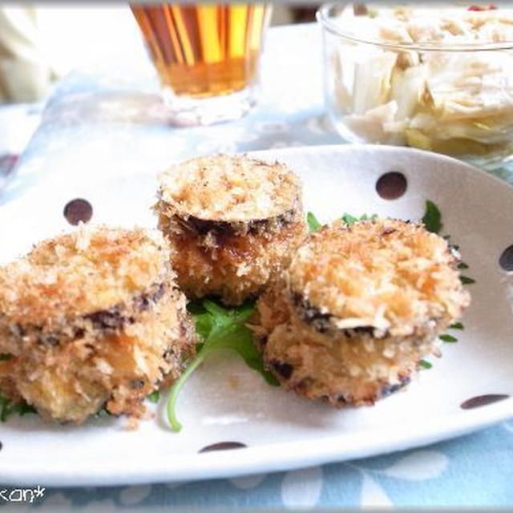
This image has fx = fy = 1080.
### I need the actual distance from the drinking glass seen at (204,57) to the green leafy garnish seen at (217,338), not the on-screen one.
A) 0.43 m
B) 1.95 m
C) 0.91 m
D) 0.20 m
D) 0.20 m

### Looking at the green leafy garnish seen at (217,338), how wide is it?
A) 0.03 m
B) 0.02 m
A) 0.03 m

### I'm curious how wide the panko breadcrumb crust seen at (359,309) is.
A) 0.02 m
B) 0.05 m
B) 0.05 m

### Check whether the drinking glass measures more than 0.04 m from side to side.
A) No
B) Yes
B) Yes

